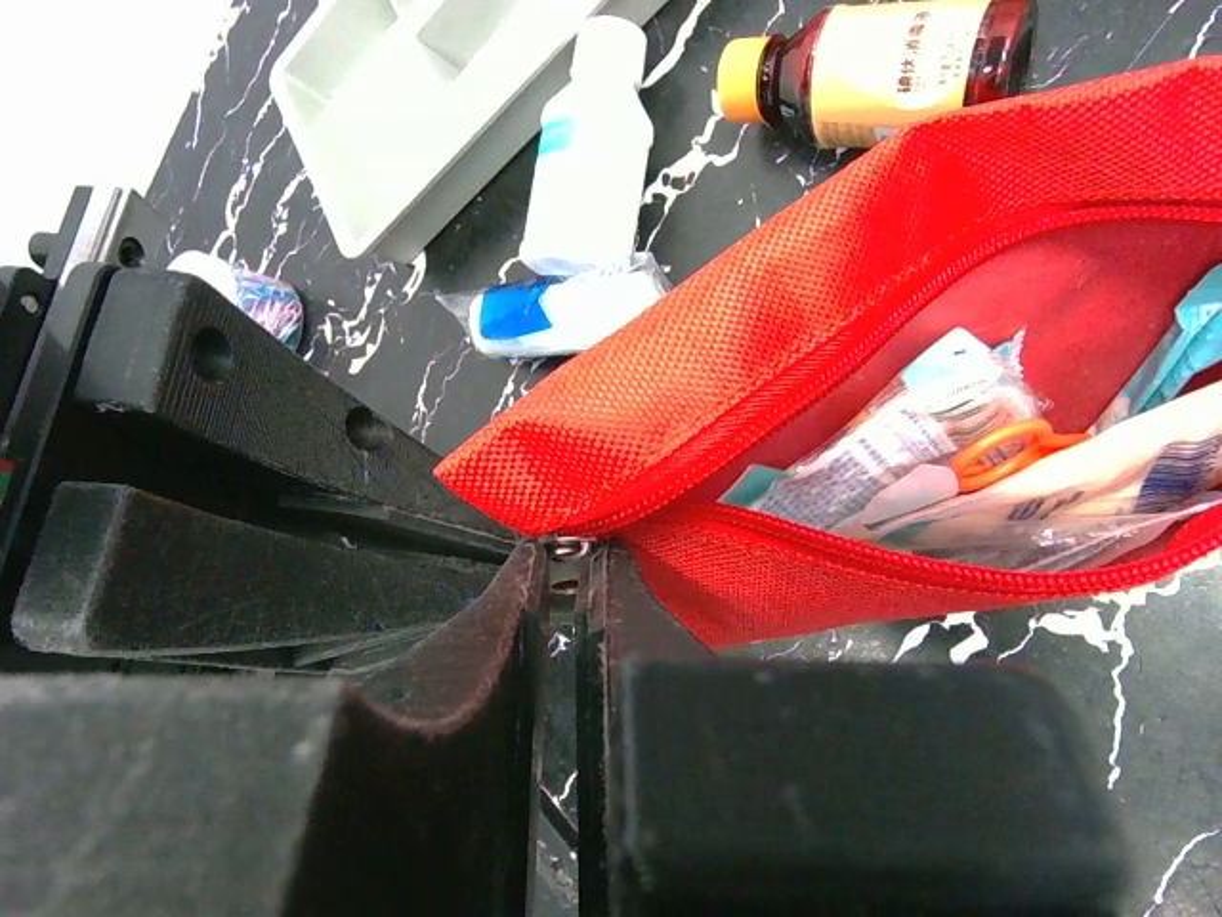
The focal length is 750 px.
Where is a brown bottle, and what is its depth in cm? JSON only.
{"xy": [879, 54], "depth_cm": 23.2}
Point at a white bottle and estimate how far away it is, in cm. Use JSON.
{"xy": [583, 163], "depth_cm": 29.0}
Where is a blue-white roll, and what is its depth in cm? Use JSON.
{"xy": [554, 310], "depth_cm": 30.2}
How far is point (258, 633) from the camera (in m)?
0.12
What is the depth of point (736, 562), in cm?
14.0
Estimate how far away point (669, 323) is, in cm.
11.8
